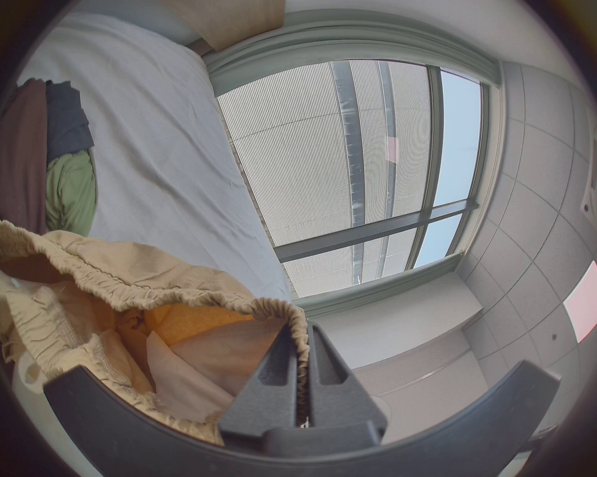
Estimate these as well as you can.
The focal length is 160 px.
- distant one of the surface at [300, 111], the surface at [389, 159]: The surface at [389, 159].
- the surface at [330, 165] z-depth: 1.14 meters.
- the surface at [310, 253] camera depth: 1.50 meters.
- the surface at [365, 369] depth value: 1.75 meters.
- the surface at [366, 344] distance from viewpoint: 1.68 meters.
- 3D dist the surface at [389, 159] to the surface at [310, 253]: 1.09 meters.
